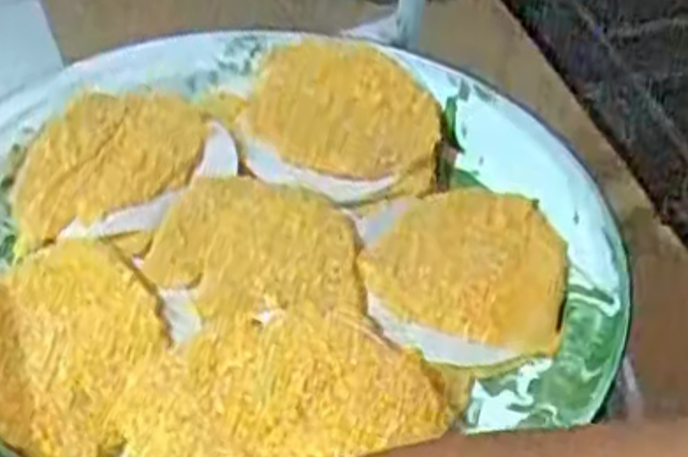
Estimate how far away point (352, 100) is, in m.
0.629
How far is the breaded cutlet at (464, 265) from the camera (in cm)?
58.4
